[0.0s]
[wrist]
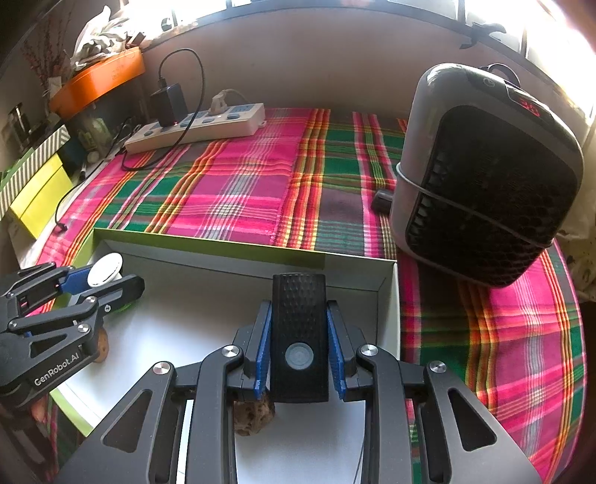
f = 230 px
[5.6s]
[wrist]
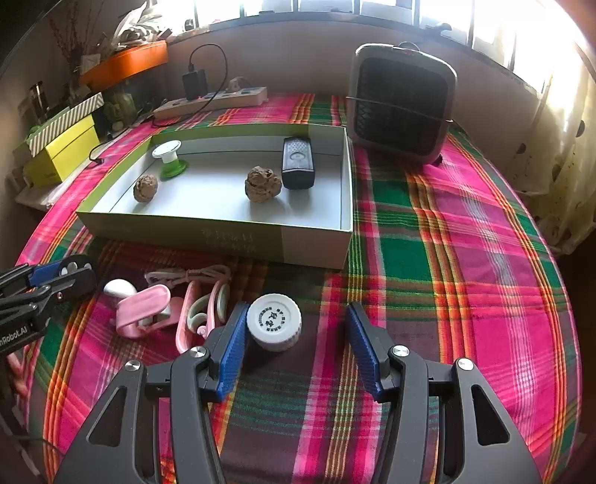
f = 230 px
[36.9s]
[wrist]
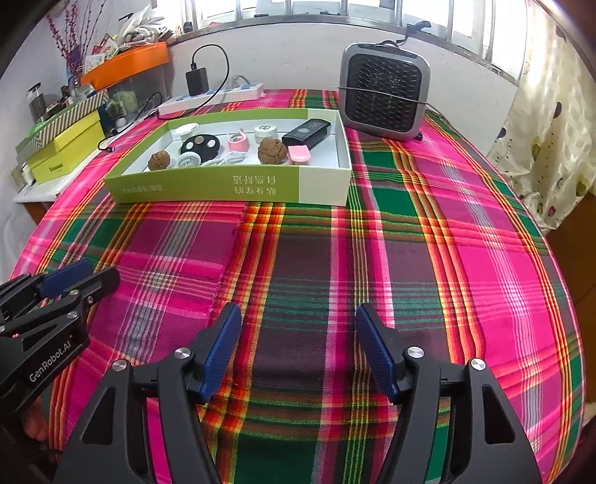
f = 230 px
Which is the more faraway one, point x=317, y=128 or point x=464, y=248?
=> point x=317, y=128
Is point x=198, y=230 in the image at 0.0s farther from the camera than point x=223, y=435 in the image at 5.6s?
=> yes
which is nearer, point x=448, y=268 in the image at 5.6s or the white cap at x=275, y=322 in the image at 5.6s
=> white cap at x=275, y=322 in the image at 5.6s
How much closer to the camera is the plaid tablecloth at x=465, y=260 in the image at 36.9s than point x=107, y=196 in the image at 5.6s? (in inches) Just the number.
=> 1.3
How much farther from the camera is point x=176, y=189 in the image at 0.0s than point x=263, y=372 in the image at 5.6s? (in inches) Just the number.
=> 4.4
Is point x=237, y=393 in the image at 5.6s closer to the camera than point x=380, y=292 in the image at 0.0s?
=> yes
